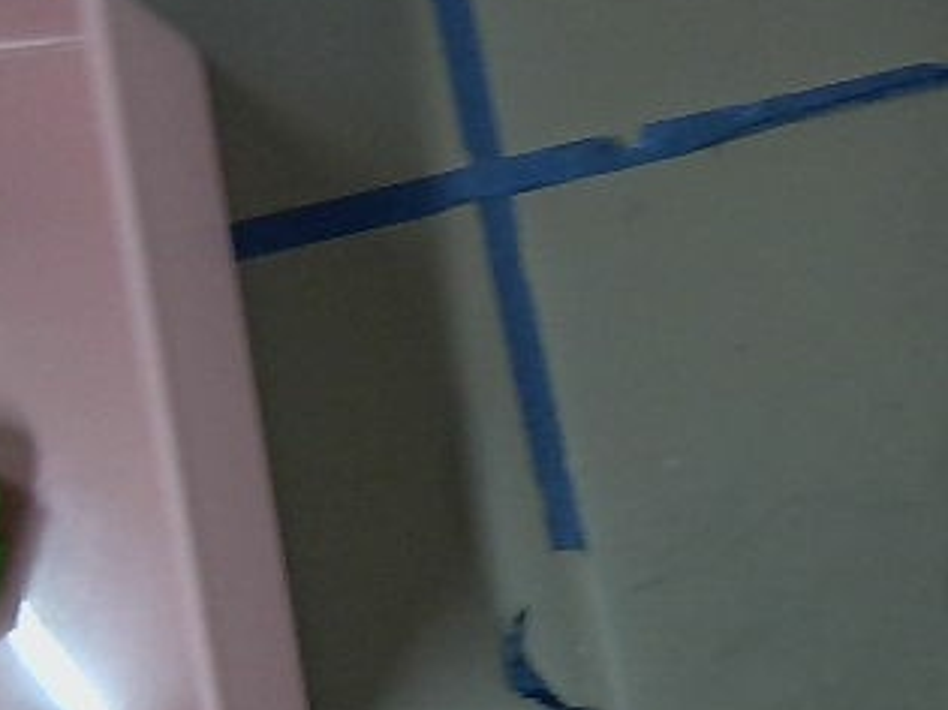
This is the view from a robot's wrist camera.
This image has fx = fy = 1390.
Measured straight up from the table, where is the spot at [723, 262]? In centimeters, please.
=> ~0.0 cm
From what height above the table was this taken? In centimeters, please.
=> ~38.0 cm
